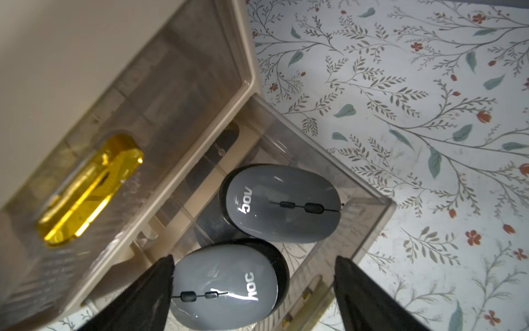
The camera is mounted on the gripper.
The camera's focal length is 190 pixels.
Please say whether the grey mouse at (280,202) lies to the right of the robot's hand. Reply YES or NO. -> YES.
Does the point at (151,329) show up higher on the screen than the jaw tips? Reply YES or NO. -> NO.
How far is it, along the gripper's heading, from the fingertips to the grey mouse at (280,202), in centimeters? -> 6.2 cm.
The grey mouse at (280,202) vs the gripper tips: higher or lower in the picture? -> Higher.
